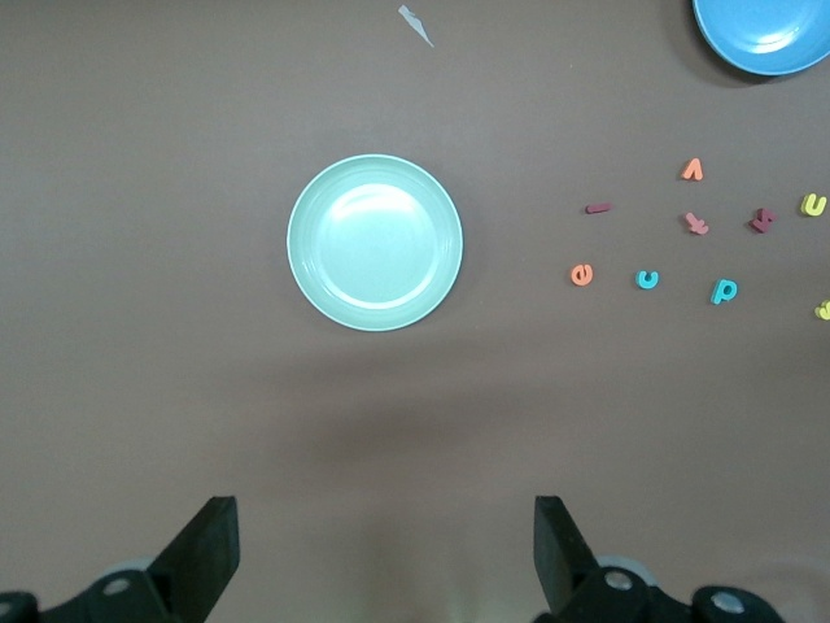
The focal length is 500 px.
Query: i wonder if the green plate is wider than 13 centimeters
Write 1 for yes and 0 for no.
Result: 1
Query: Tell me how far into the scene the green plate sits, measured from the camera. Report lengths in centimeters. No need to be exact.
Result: Maybe 59 centimeters.
